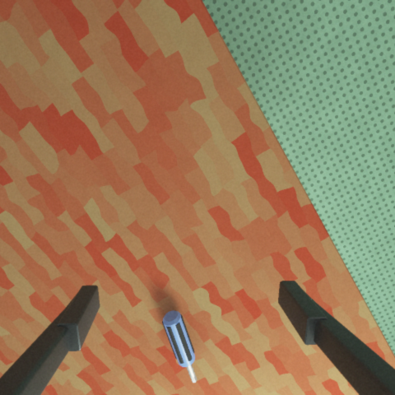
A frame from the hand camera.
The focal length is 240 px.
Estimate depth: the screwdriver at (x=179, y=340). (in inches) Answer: Depth: 11.6 inches.
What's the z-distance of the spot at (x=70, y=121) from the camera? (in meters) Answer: Around 0.243 meters.
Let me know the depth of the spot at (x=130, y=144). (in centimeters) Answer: Roughly 25.3 centimeters.
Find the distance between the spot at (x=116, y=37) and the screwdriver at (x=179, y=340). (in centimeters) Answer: Best guess: 34.5 centimeters.
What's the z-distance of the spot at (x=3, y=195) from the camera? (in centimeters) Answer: It's 25.8 centimeters away.
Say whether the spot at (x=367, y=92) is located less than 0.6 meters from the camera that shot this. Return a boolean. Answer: False
